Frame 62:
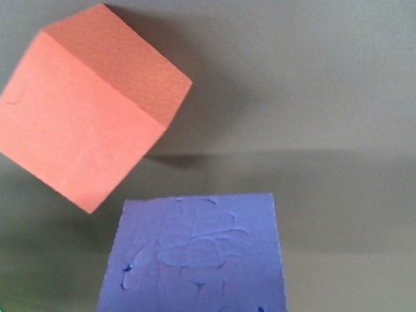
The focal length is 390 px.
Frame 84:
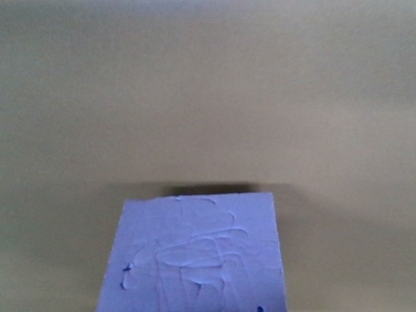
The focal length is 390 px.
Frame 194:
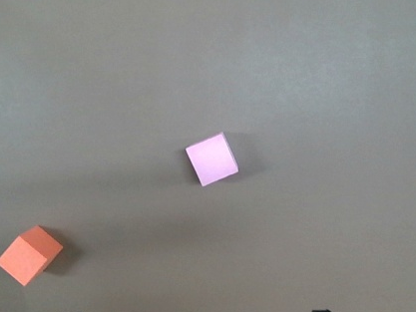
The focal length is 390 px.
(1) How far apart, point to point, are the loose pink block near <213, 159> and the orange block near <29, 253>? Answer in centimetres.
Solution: 33.4 cm
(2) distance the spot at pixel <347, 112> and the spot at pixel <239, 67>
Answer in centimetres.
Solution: 18.7 cm
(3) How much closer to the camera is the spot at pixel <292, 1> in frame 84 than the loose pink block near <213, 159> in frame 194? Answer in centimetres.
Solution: 43.5 cm
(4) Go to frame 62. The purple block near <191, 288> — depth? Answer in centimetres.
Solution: 12.6 cm
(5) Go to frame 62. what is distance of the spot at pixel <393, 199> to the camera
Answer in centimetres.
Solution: 22.5 cm
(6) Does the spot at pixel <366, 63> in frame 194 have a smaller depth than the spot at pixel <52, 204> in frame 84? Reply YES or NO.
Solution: NO
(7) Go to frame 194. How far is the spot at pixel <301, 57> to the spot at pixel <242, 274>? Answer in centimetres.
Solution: 37.5 cm
